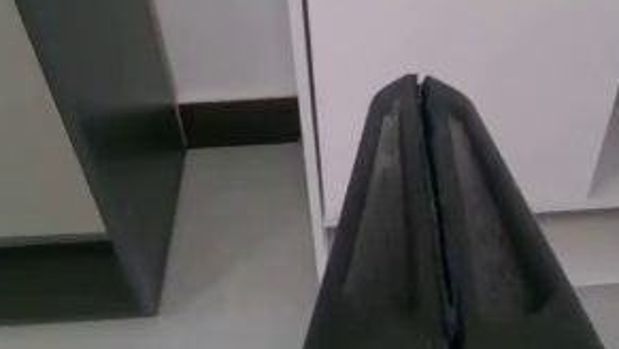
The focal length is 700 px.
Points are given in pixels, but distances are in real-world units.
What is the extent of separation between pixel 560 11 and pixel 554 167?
0.146m

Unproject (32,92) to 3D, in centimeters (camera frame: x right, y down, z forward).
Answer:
(-18.8, -5.7, 48.8)

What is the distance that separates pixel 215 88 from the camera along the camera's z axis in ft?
2.575

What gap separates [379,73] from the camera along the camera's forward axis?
0.476 m

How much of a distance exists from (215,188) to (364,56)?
0.360 meters

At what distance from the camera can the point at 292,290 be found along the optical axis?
69.0 cm

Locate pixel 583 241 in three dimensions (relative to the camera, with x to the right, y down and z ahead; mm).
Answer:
(264, 64, 654)

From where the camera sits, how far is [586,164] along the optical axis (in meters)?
0.543

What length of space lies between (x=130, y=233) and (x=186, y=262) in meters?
0.115

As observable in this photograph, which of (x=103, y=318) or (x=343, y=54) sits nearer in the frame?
(x=343, y=54)

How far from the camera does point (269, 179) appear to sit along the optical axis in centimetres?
78.6

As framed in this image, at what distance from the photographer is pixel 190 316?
0.677 metres

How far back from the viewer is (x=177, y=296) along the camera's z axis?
2.274 ft

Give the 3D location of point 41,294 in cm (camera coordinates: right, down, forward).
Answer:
(-24.9, 11.1, 67.8)

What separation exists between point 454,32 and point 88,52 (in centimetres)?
27.6

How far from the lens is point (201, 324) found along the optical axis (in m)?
0.671

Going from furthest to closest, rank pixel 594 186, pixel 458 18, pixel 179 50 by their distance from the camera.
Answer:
pixel 179 50 > pixel 594 186 > pixel 458 18

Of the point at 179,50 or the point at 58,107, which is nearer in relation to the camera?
the point at 58,107

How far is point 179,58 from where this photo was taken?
759 mm

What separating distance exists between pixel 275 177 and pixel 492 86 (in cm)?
35.1

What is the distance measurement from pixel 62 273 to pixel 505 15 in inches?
18.52

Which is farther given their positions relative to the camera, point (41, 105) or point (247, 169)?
point (247, 169)

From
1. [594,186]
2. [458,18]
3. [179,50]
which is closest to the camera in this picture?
[458,18]
